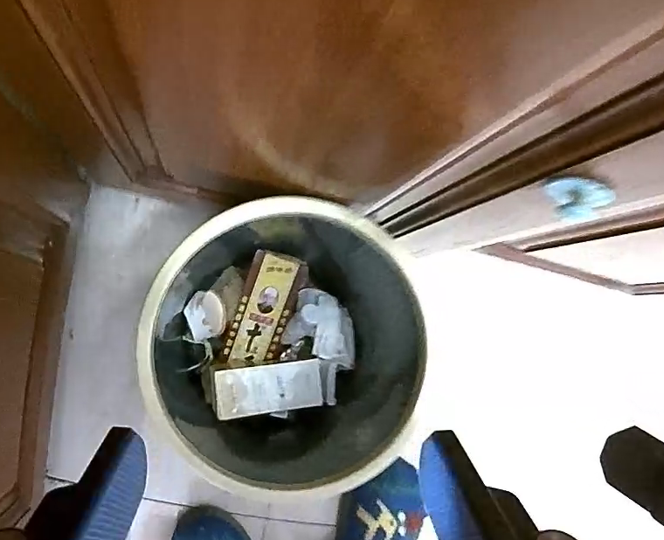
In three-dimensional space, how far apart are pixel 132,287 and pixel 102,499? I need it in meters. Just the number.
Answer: 0.505
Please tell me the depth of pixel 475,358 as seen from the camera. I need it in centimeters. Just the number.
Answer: 65.5
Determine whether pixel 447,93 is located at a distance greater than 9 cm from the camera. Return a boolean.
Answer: True
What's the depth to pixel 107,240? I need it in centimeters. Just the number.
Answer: 55.6
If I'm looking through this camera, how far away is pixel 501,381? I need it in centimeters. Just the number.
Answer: 66.1
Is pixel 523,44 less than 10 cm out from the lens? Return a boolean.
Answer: False
